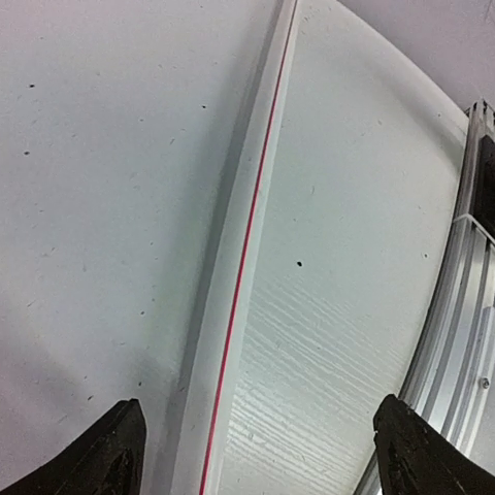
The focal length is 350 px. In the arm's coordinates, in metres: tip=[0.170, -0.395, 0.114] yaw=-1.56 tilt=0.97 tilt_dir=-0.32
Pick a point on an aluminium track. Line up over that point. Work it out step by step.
Aluminium track: at (469, 309)
Going straight down, the gripper lands at: (183, 407)
Offset right in the image ≈ 0.260 m
Offset up in the image ≈ 0.076 m
Image right, in the arm's axes = (cos(yaw), sin(yaw)) = (cos(-1.56), sin(-1.56)) = (0.011, -1.000)
Image up, in the arm's axes = (-sin(yaw), cos(yaw)) = (1.000, 0.011)
Move = offset right · image right + offset up · image up = 0.260 · (0.011, -1.000) + 0.076 · (1.000, 0.011) = (0.079, -0.259) m
Goal = tip + move = (0.170, -0.395) + (0.079, -0.259) = (0.249, -0.654) m
Length of the move = √(0.079² + (-0.259)²) = 0.271 m
Lined up to begin with (within 0.02 m)? 0.271 ≥ 0.02, so no
